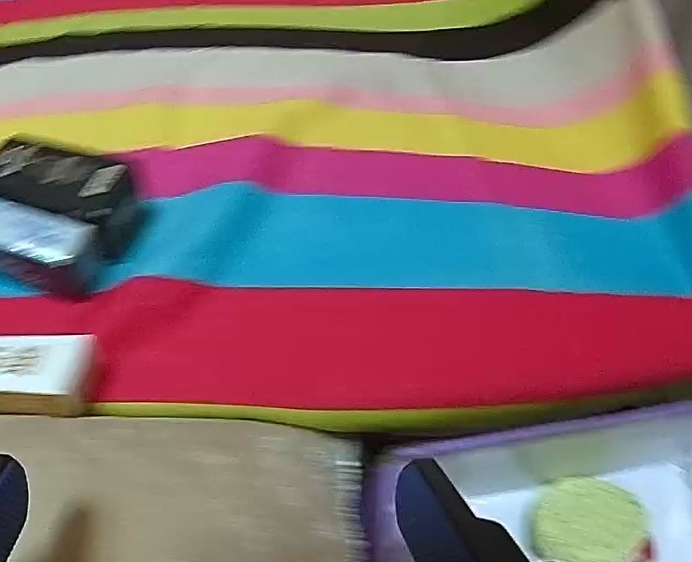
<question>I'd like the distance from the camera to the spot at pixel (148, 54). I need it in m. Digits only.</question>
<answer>0.374</answer>
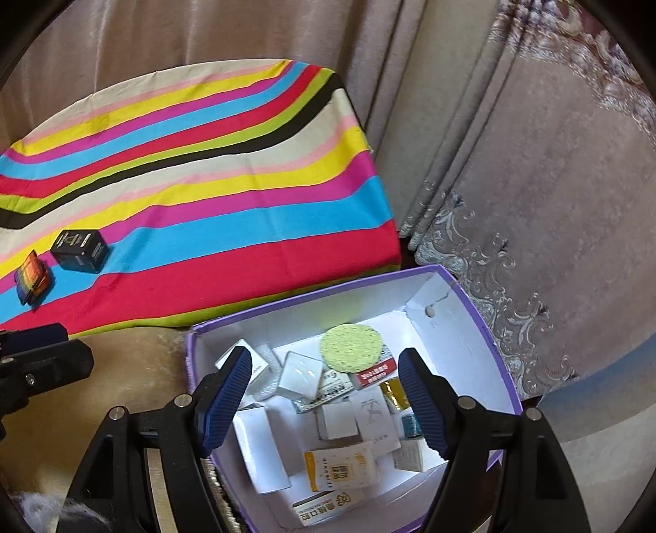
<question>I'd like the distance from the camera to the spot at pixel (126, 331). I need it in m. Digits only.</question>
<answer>0.175</answer>
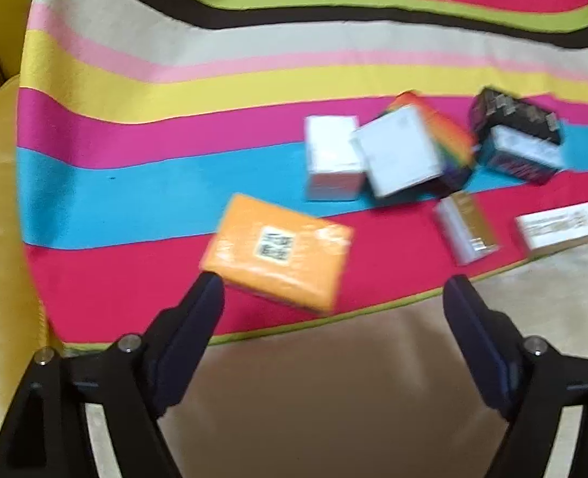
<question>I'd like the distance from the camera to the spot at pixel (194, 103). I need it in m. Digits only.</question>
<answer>0.256</answer>
